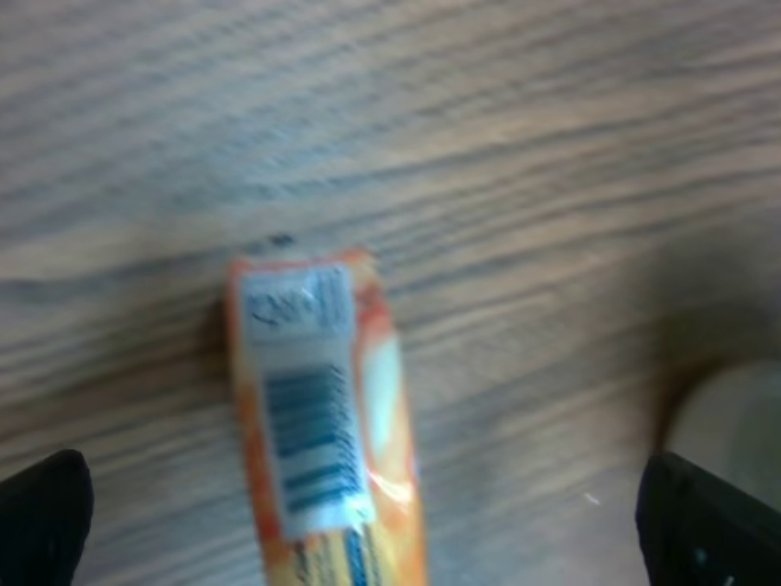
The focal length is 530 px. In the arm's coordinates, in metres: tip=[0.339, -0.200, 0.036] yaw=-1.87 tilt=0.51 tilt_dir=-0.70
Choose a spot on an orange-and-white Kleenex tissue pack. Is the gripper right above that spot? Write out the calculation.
Orange-and-white Kleenex tissue pack: at (314, 344)
Spot straight below the gripper: (352, 481)
Offset right in the image ≈ -0.009 m
Offset up in the image ≈ 0.026 m
Image right, in the arm's axes = (cos(yaw), sin(yaw)) = (cos(-1.87), sin(-1.87)) = (-0.295, -0.956)
Image up, in the arm's axes = (-sin(yaw), cos(yaw)) = (0.956, -0.295)
Move = offset right * image right + offset up * image up = -0.009 * (-0.295, -0.956) + 0.026 * (0.956, -0.295) = (0.028, 0.001) m
Target = tip + move = (0.339, -0.200) + (0.028, 0.001) = (0.367, -0.199) m
Length of the move = sqrt(0.028^2 + 0.001^2) = 0.028 m
Lined up (within 0.02 m)? 0.028 >= 0.02, so no
